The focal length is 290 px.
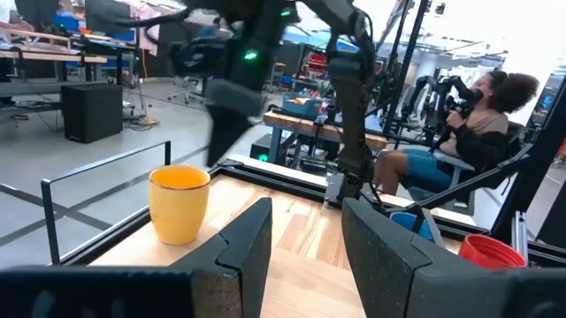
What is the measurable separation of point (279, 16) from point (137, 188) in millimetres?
2470

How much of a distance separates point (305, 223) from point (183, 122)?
4.009 meters

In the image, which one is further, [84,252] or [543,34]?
[543,34]

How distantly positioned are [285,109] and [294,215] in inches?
53.61

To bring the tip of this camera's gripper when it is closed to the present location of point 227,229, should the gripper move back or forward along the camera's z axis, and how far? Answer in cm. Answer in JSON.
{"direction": "back", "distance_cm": 3.2}

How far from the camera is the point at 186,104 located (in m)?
4.935

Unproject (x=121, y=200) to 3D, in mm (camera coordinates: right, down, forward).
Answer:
(-1269, 300, 2208)

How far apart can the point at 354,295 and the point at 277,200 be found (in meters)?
0.365

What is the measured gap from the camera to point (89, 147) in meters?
2.945

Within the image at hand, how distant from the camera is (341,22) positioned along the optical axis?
1.393 ft

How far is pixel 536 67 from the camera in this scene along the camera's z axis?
3.506 m

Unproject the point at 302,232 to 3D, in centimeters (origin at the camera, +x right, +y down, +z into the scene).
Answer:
(3.7, 15.5, 62.1)

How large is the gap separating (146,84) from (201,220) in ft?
18.936

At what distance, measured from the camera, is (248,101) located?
0.273 m

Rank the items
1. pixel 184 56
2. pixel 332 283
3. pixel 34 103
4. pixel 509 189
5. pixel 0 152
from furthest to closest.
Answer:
pixel 34 103, pixel 0 152, pixel 509 189, pixel 332 283, pixel 184 56

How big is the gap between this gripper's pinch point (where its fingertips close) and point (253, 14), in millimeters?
259

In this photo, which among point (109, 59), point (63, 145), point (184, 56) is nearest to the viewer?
point (184, 56)

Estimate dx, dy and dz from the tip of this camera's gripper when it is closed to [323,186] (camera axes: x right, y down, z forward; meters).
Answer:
(0.102, 0.056, 0.736)

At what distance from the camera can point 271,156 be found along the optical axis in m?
2.022

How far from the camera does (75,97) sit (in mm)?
2866

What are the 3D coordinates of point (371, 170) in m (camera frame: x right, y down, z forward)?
(0.217, 0.021, 0.718)

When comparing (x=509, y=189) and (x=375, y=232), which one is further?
(x=509, y=189)

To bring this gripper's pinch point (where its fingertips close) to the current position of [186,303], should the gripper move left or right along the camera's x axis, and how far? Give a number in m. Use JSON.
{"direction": "left", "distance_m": 0.022}

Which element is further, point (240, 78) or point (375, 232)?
point (240, 78)

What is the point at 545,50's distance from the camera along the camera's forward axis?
3.465 metres

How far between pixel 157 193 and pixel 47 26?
4.375m

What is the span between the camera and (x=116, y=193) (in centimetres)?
227.5
